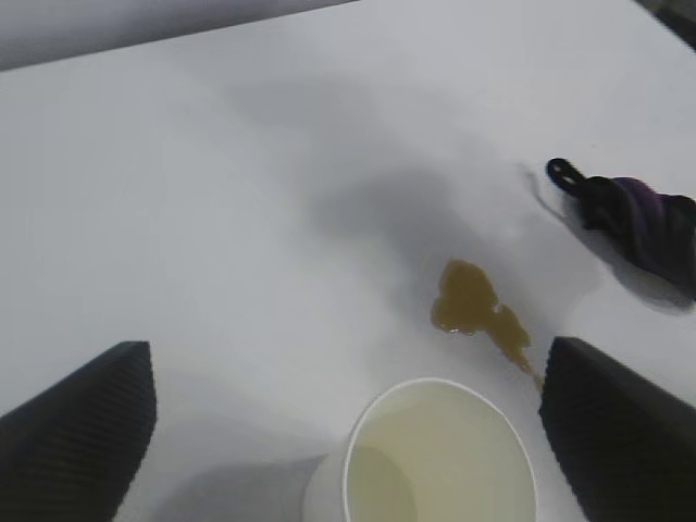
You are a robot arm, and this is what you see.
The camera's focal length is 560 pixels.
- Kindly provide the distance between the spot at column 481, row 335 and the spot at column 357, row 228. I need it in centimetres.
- roughly 9.0 centimetres
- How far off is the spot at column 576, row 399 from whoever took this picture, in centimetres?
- About 10.9 centimetres.
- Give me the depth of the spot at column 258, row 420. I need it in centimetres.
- It's roughly 23.9 centimetres from the lens.
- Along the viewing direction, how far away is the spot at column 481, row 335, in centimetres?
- The camera is 30.7 centimetres from the spot at column 481, row 335.
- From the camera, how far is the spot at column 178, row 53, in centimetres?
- That's 33.6 centimetres.
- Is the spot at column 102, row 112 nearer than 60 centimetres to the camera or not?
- yes
